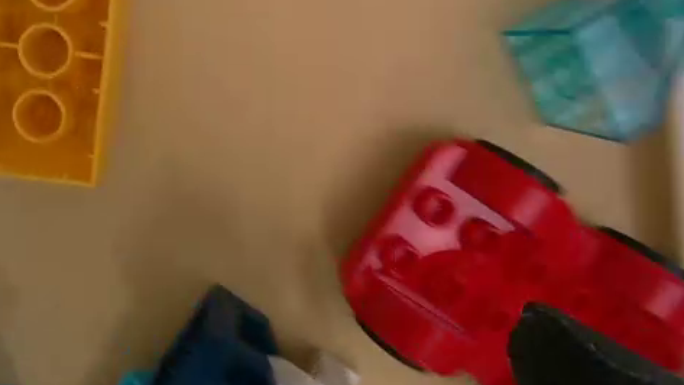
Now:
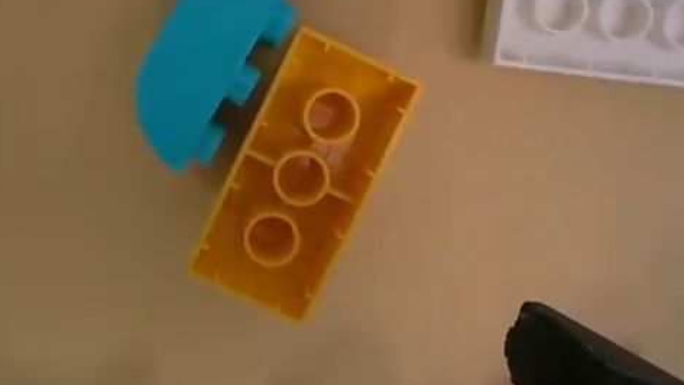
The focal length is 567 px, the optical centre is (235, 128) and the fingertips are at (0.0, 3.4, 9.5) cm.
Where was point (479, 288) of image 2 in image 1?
[278, 106]
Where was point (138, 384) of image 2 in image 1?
[0, 297]
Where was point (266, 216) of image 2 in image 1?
[26, 95]
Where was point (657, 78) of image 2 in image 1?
out of view
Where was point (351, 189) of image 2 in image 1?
[95, 46]
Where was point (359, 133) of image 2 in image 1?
out of view
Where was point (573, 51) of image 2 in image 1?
out of view
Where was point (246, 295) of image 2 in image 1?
[32, 175]
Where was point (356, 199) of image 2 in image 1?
[101, 53]
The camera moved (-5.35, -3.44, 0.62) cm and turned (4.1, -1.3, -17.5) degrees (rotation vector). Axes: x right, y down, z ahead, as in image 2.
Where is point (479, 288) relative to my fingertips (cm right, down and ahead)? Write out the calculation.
Same point in image 1: (278, 106)
Lens distortion: small
With the camera's turn undone = (278, 106) rotated by (-4.1, 1.3, 17.5) degrees = (289, 162)
Disparity in x = 289 − 479 = -190 px
Pixels from centre = 289 − 235 = 54 px
Depth = (focal length × move right − pixels from centre × move ahead) / disparity = (567 × (-5.35) − 54 × 0.62) / (-190) = (-3033.45 − 33.48) / (-190) = -3066.93 / (-190) = 16.1 cm
Right of the camera = (x − centre x) × depth / focal length = (479 − 235) × 16.1 / 567 = 6.9 cm
Down from the camera = (y − centre y) × depth / focal length = (288 − 128) × 16.1 / 567 = 4.5 cm
Offset = (right, down, depth) − fingertips = (6.9, 4.5, 16.1) − (0.0, 3.4, 9.5) = (6.9, 1.1, 6.6) cm
Between the fingers? no
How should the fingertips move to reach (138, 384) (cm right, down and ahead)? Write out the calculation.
Same point in image 1: (0, 297)
Lens distortion: small
With the camera's turn undone = (0, 297) rotated by (-4.1, 1.3, 17.5) degrees = (-36, 261)
Disparity in x = -36 − 138 = -174 px
Pixels from centre = -36 − 235 = -271 px
Depth = (focal length × move right − pixels from centre × move ahead) / disparity = (567 × (-5.35) − (-271) × 0.62) / (-174) = (-3033.45 − (-168.02)) / (-174) = -2865.43 / (-174) = 16.5 cm
Right of the camera = (x − centre x) × depth / focal length = (138 − 235) × 16.5 / 567 = -2.8 cm
Down from the camera = (y − centre y) × depth / focal length = (384 − 128) × 16.5 / 567 = 7.4 cm
Offset = (right, down, depth) − fingertips = (-2.8, 7.4, 16.5) − (0.0, 3.4, 9.5) = (-2.8, 4.0, 7.0) cm
Between the fingers? no
